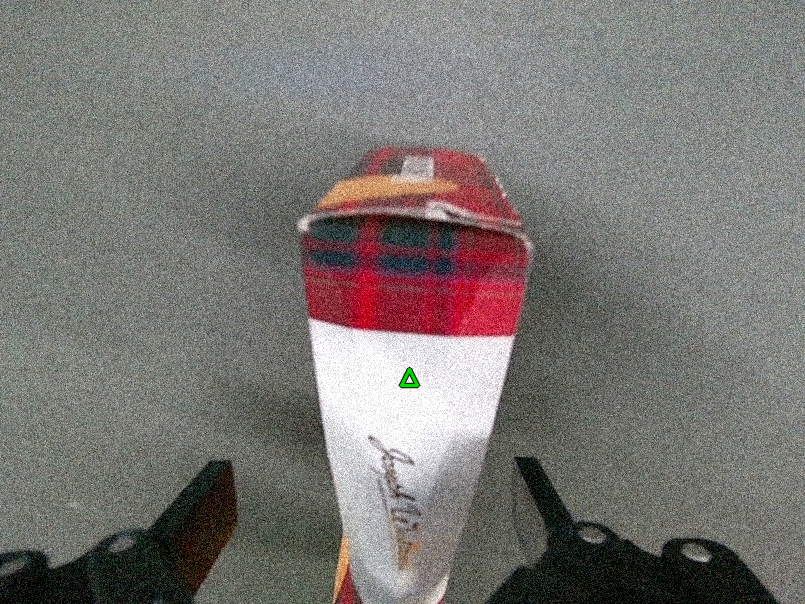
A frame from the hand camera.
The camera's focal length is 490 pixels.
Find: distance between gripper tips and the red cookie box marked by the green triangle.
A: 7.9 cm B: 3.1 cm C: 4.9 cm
A: 7.9 cm
